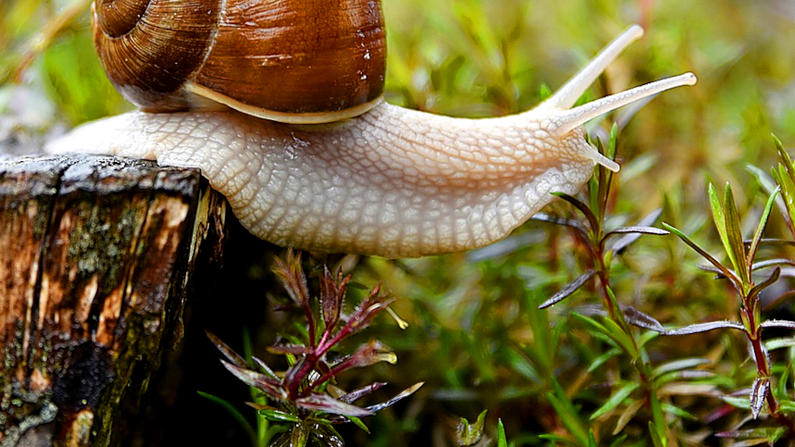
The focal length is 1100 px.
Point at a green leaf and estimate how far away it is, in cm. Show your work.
Position in the image: (762, 226)
Edges: (748, 267), (776, 186)
Span in pixels = √((776 - 748)² + (267 - 186)²) = 86 px
Physical span ≈ 1.1 cm
Distance from the camera = focal length × physical span / span in pixels = 1100 × 1.1 / 86 = 14.1 cm
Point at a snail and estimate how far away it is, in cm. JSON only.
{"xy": [310, 91], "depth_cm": 15.7}
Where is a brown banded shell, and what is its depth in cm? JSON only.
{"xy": [241, 11], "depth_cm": 15.5}
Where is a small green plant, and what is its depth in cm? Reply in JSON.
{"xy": [315, 372], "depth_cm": 14.2}
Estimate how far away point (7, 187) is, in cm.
13.9
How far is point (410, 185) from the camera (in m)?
0.169
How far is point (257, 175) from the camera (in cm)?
15.8
